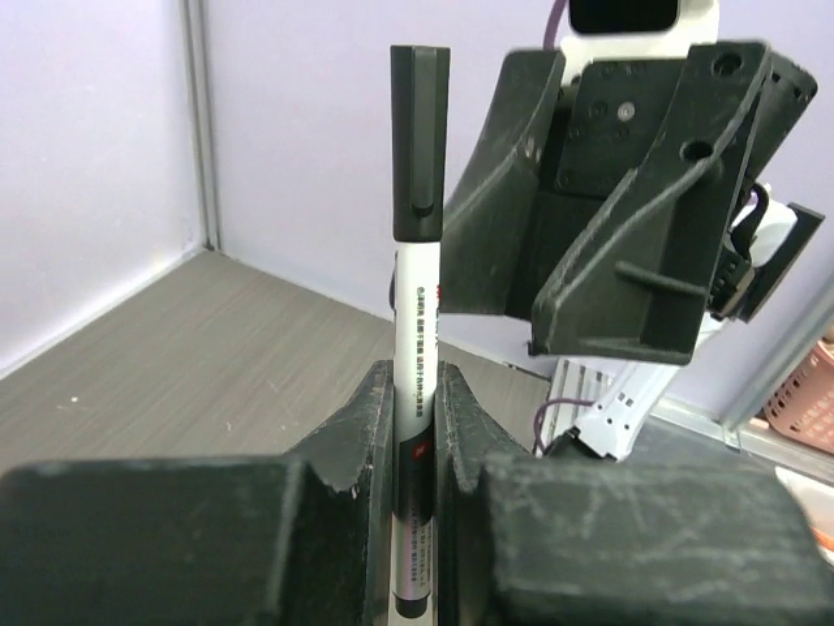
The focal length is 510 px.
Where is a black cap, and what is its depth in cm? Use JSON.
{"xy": [418, 65], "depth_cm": 10.1}
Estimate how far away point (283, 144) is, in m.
0.875
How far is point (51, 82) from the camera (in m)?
0.652
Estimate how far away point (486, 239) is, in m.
0.169
